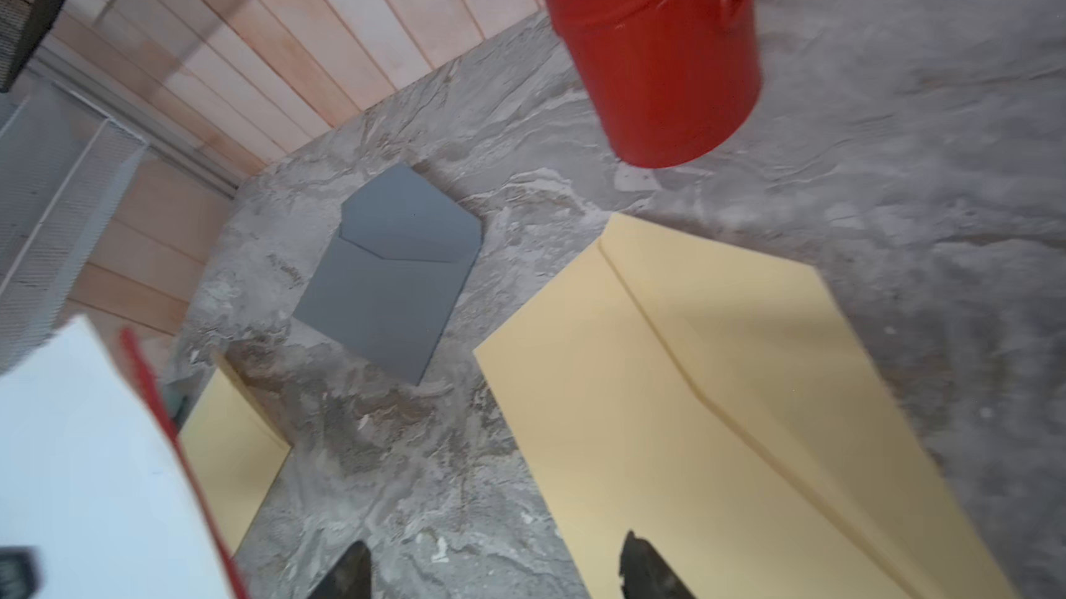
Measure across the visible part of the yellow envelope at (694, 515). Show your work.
Physical size ≈ 15.1 cm
Opposite edges: (585, 584), (889, 394)
Size in pixels = sqrt((889 - 585)^2 + (584 - 394)^2) = 358 px
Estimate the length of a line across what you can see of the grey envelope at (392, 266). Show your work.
Physical size ≈ 16.3 cm
Opposite edges: (354, 351), (430, 184)
Size in pixels = sqrt((430 - 354)^2 + (351 - 184)^2) = 183 px
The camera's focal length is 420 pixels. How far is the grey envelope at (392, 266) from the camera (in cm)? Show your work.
Distance from the camera = focal length * physical size / size in pixels = 420 * 16.3 / 183 = 37.4 cm
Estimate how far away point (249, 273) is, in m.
0.574
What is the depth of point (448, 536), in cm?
25.3
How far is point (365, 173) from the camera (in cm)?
49.2
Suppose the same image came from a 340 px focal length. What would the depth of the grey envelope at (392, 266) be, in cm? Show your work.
Distance from the camera = focal length * physical size / size in pixels = 340 * 16.3 / 183 = 30.3 cm
